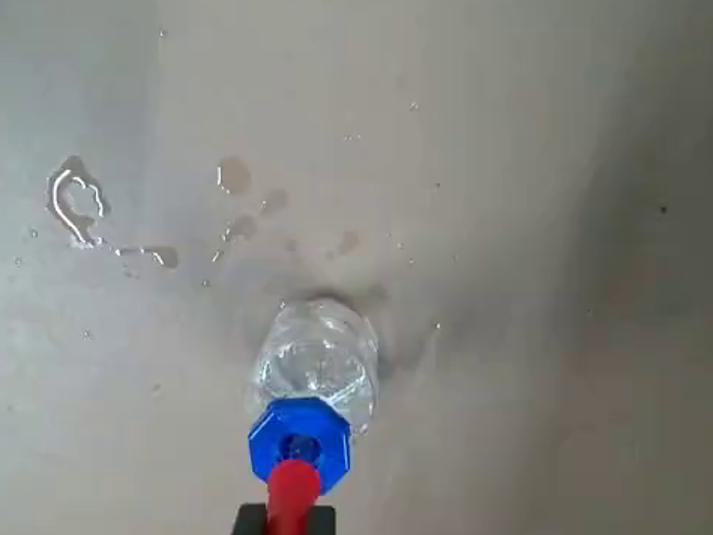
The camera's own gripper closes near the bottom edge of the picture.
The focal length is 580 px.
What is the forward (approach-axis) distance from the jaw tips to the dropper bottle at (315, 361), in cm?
Around 8.7 cm.
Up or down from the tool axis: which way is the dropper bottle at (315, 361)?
Up.
